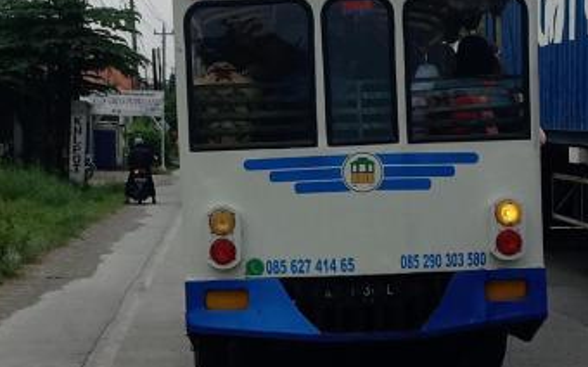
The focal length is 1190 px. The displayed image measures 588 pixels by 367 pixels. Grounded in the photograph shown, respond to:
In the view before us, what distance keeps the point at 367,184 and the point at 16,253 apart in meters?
10.3

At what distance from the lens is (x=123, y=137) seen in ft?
192

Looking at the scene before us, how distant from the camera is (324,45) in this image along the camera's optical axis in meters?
6.99

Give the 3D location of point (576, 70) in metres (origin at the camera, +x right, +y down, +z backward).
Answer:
(3.07, -1.23, -12.89)

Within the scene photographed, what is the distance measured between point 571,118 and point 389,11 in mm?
6727

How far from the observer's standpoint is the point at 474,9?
23.0 ft

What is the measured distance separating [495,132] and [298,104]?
1171mm

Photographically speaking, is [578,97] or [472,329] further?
[578,97]

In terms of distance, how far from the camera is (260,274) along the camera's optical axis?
22.6 ft

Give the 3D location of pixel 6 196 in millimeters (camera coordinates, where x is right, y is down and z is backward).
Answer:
(-6344, 285, -26152)

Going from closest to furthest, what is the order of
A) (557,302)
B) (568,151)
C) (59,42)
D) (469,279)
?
(469,279) < (557,302) < (568,151) < (59,42)

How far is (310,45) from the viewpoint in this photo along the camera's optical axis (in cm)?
698

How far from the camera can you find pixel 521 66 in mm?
7042

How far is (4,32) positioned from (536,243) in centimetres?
2652

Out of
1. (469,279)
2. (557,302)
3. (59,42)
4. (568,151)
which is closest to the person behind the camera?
(469,279)

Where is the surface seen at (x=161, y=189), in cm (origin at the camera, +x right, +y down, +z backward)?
(-440, 20, -3952)

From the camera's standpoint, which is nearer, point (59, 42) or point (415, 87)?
point (415, 87)

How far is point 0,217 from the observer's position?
1936cm

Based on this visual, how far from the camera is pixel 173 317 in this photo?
38.0 ft

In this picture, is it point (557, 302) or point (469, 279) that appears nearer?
point (469, 279)

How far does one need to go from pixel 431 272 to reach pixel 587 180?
7.59 metres

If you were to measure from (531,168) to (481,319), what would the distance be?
93 centimetres

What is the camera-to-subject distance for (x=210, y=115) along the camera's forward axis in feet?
23.0
